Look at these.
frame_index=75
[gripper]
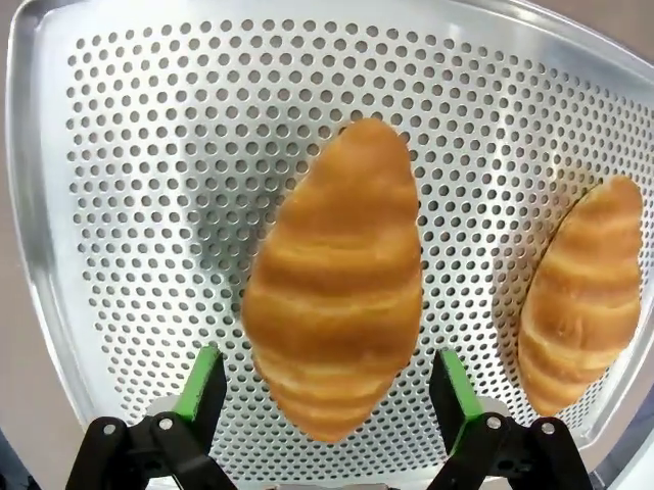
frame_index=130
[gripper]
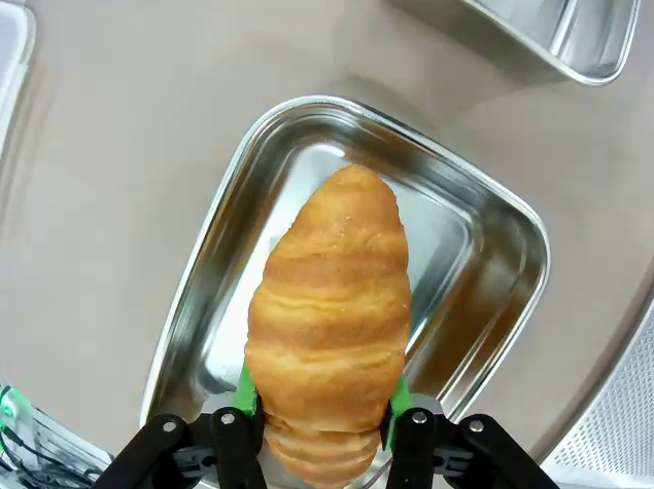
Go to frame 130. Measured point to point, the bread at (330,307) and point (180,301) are 2.5 in apart.
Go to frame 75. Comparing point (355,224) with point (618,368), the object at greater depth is point (618,368).
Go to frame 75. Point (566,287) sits 5.9 in from the camera.
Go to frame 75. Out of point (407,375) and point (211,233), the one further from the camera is point (407,375).
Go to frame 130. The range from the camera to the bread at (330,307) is 4.1 in.
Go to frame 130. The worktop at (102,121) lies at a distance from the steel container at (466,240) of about 7.9 in.
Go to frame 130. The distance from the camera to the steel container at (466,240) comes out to 7.0 in.
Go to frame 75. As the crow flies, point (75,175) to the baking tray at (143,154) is 1.4 in.
